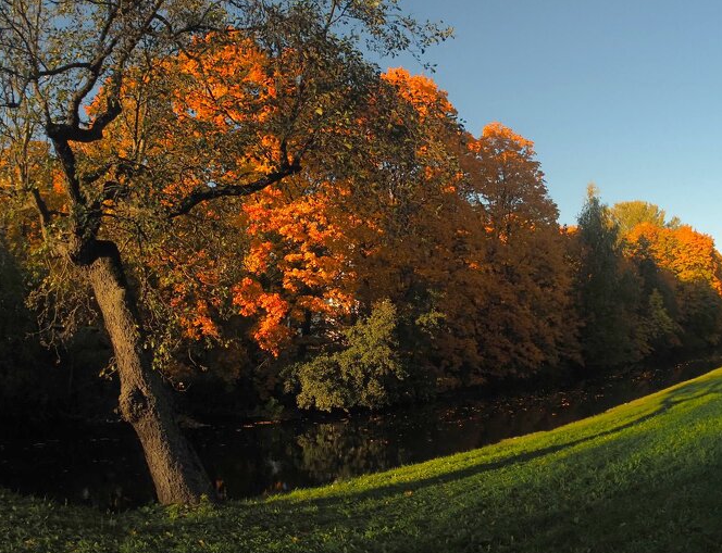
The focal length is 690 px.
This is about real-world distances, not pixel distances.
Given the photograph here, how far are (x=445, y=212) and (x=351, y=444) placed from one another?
422 inches

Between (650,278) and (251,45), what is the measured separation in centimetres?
5275

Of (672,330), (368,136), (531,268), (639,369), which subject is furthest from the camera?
(672,330)

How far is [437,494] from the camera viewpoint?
33.5 ft

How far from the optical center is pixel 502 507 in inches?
329

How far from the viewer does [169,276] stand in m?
11.0

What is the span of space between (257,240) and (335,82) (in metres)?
14.5

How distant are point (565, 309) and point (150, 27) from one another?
1323 inches

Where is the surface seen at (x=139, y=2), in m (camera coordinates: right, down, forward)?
(-3.19, -3.97, 9.95)

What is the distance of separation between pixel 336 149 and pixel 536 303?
26.8 meters

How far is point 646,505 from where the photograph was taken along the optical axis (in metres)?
7.51

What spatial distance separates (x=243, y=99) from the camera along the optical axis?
10534mm

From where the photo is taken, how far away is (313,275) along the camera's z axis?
24.5 m

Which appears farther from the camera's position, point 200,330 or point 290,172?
point 200,330

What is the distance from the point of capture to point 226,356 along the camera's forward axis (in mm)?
26451

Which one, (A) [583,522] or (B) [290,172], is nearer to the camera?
(A) [583,522]

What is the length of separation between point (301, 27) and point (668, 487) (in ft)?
25.6

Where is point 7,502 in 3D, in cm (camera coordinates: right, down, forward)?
(-472, 301, 972)

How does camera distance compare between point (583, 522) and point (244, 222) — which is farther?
point (244, 222)

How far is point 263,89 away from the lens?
10614mm

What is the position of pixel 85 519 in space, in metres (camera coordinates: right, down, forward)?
(-3.35, 2.96, 8.82)

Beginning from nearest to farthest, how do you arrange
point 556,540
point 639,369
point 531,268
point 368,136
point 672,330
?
point 556,540
point 368,136
point 531,268
point 639,369
point 672,330

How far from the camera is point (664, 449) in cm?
1089
